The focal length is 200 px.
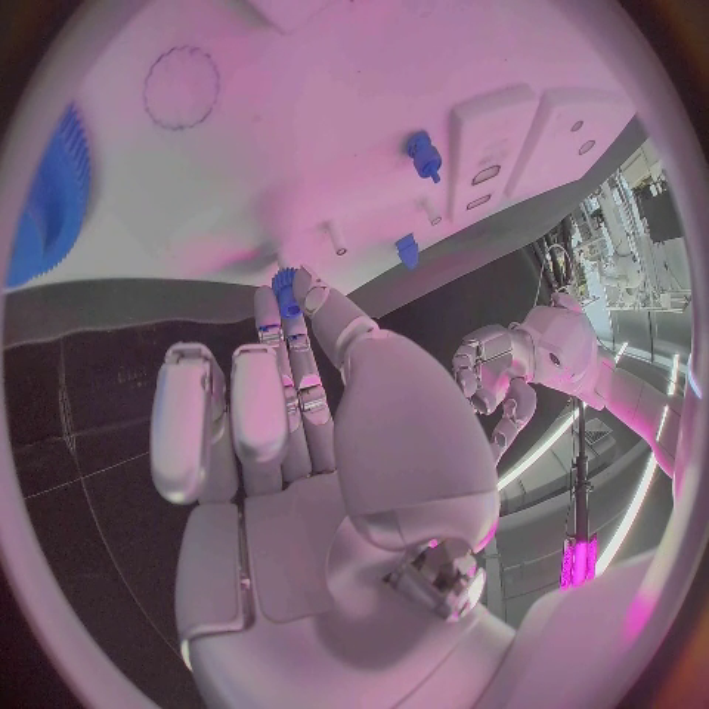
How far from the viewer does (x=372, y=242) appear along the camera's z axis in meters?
0.176

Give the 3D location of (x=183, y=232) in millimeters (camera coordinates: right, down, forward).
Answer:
(-82, -49, 73)

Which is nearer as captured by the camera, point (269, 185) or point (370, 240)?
point (269, 185)

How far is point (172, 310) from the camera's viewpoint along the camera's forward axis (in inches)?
4.97

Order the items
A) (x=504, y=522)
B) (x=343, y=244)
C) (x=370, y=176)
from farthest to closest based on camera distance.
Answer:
(x=504, y=522) > (x=343, y=244) > (x=370, y=176)

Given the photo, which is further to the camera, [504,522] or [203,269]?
[504,522]

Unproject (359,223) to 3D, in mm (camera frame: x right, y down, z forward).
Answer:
(9, -79, 139)

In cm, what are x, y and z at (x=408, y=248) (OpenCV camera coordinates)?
(6.0, -8.3, 18.2)

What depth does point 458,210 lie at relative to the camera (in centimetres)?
14.6

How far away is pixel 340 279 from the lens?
0.231 meters

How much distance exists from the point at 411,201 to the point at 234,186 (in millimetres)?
123

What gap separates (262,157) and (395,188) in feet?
0.284

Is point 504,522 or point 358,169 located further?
point 504,522

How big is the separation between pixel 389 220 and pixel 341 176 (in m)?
0.070

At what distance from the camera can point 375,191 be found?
11.0 cm

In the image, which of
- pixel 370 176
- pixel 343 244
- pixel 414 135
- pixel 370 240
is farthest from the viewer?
pixel 370 240

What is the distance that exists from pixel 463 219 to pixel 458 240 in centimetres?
8.1

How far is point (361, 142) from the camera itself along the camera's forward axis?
0.242 feet

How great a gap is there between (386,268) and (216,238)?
21.0 centimetres

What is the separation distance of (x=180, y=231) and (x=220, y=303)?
3.78 inches

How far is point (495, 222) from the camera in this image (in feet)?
0.693

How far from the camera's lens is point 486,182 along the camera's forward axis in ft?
0.362

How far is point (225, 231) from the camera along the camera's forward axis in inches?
3.51
